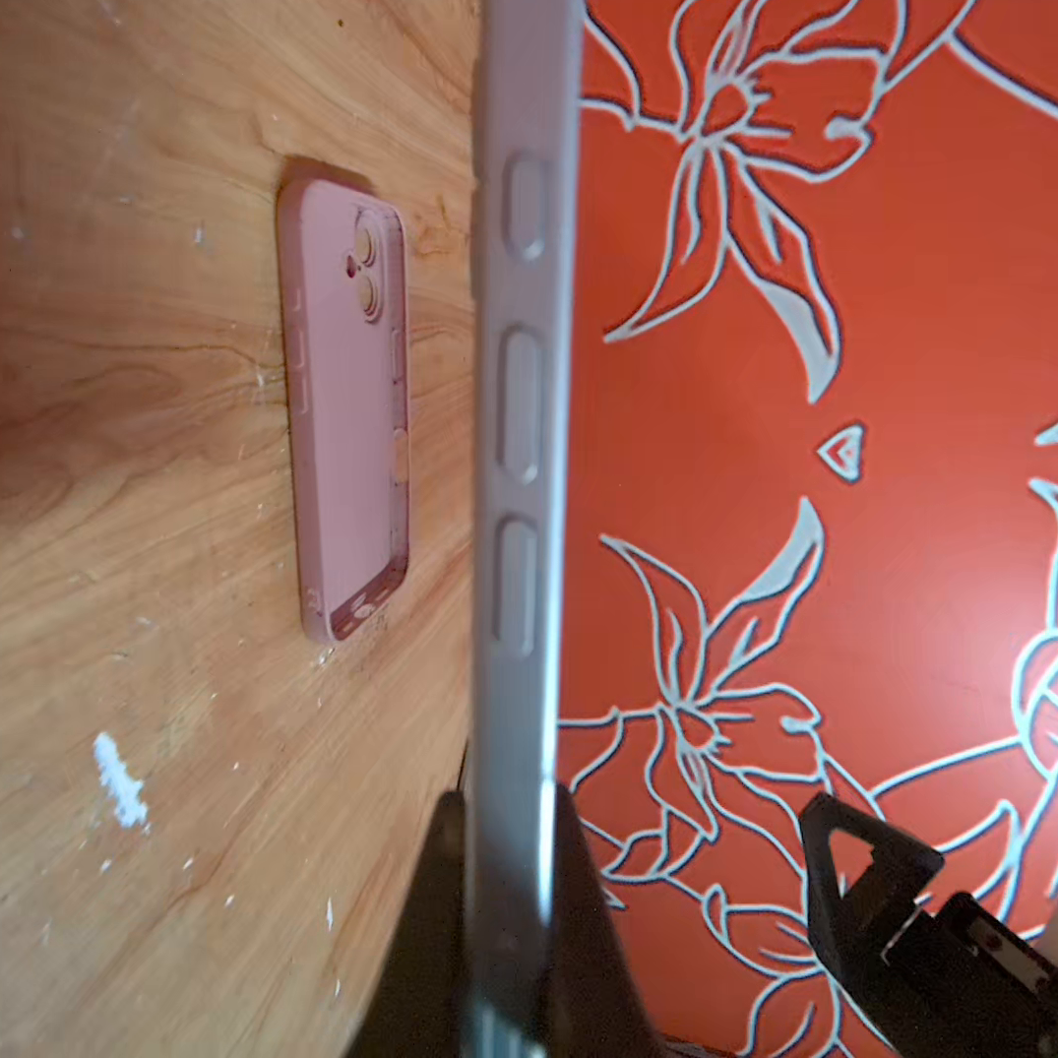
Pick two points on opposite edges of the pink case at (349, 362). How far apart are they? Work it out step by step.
Actual size ≈ 14.8 cm
Opposite edges: (338, 184), (365, 619)
Size in the image = √((365 − 338)² + (619 − 184)²) = 436 px
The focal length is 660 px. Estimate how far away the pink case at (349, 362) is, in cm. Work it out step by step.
Distance = focal length × actual size ÷ size in the image = 660 × 14.8 ÷ 436 = 22.4 cm
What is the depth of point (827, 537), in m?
0.535
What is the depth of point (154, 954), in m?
0.167
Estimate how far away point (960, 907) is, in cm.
28.2
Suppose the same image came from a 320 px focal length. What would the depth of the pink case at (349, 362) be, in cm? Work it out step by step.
Distance = focal length × actual size ÷ size in the image = 320 × 14.8 ÷ 436 = 10.9 cm
